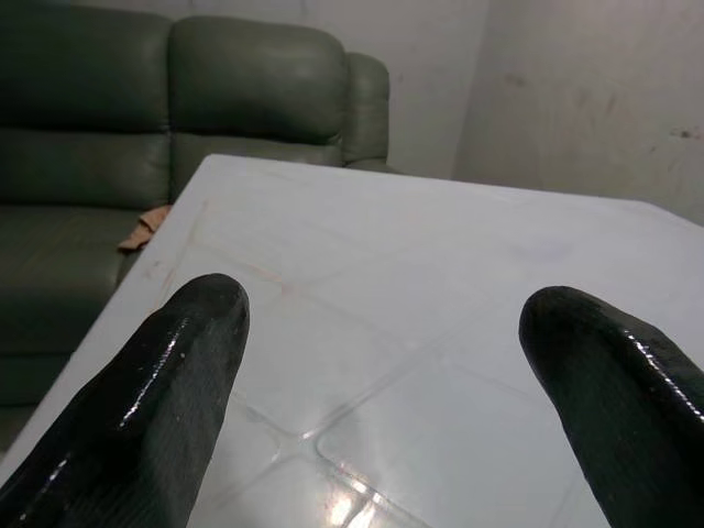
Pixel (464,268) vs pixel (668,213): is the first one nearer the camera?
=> Yes
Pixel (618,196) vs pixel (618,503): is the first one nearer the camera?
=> No
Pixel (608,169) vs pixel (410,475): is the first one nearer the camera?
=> No
